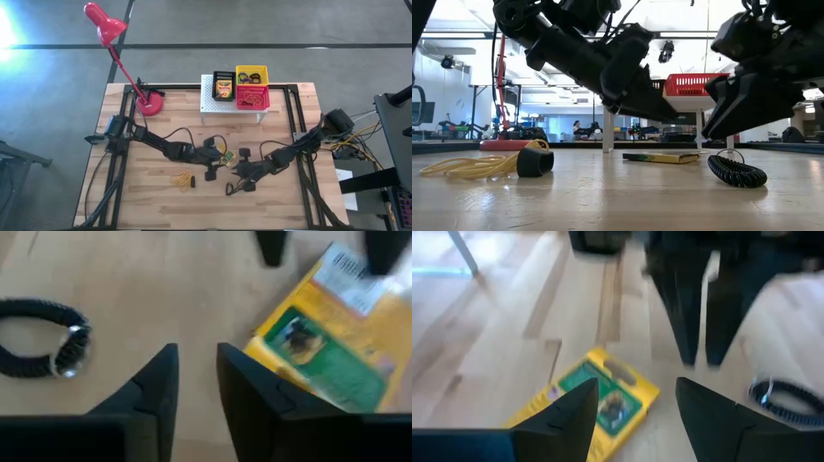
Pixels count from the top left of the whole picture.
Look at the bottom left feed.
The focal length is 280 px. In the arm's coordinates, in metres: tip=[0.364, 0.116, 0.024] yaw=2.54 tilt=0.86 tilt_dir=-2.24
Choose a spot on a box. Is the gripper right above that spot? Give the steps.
Box: pixel (338, 352)
Where the gripper would land: (191, 383)
Gap right in the image ≈ 0.079 m
Gap up in the image ≈ 0.015 m
Image right, in the arm's axes = (cos(yaw), sin(yaw)) = (cos(2.54), sin(2.54)) = (-0.824, 0.566)
Image up, in the arm's axes = (-sin(yaw), cos(yaw)) = (-0.566, -0.824)
Move = gap right * image right + gap up * image up = 0.079 * (-0.824, 0.566) + 0.015 * (-0.566, -0.824) = (-0.074, 0.032) m
New position = tip + move = (0.364, 0.116) + (-0.074, 0.032) = (0.290, 0.148) m
Distance to move = sqrt((-0.074)^2 + 0.032^2) = 0.081 m
Lined up (within 0.02 m)? 0.081 >= 0.02, so no
